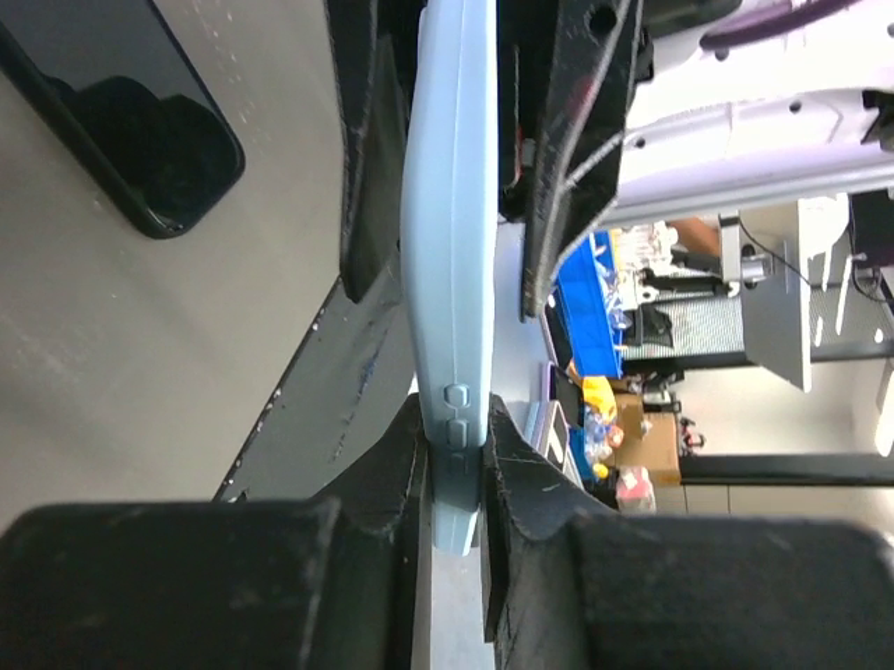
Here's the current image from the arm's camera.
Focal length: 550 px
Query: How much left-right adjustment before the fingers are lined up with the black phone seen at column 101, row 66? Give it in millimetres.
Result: 142 to the left
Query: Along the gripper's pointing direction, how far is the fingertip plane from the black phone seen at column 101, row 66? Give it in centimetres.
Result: 14
